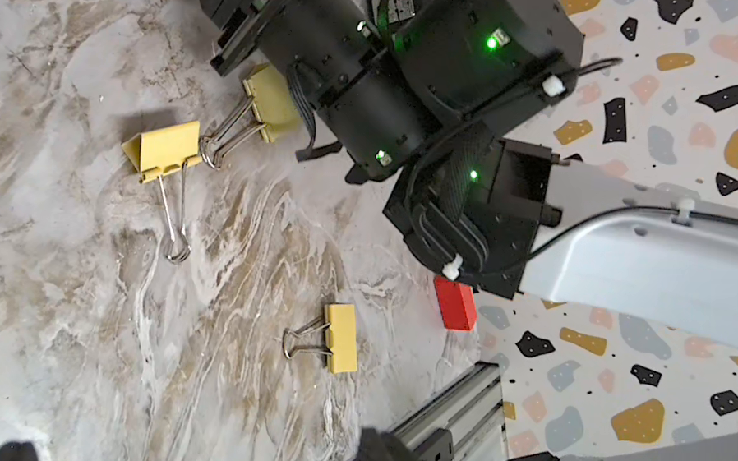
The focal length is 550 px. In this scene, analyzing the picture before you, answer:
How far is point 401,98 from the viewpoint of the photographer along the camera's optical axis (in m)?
0.319

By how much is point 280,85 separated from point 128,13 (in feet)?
0.441

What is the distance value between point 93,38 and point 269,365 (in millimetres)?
250

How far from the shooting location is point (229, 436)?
1.223ft

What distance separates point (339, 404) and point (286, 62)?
29.3 cm

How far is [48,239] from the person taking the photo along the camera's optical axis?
0.250 meters

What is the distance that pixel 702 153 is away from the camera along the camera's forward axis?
77.1 centimetres

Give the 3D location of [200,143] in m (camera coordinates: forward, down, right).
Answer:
(0.353, -0.053, -0.112)

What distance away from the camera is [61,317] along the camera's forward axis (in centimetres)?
25.7

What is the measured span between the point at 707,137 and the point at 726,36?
0.351 ft

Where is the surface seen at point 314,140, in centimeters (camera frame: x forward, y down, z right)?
(42.8, -6.4, -4.3)

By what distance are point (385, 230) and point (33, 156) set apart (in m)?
0.402

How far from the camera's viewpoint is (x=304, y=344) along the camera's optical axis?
18.02 inches

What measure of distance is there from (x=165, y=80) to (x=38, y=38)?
9.2 cm

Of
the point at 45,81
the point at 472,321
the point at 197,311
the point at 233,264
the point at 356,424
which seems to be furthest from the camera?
the point at 472,321

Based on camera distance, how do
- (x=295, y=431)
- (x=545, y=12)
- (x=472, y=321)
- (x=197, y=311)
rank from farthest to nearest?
(x=472, y=321)
(x=295, y=431)
(x=197, y=311)
(x=545, y=12)

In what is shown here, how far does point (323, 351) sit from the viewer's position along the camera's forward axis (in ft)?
1.561

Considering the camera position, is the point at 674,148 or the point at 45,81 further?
the point at 674,148

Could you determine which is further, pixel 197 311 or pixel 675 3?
pixel 675 3

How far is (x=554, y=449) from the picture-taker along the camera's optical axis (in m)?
0.890

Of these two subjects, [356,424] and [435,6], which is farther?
[356,424]

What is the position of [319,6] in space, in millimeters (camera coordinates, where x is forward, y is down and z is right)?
(302, -116, -27)

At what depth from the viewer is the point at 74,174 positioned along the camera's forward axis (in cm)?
26.4
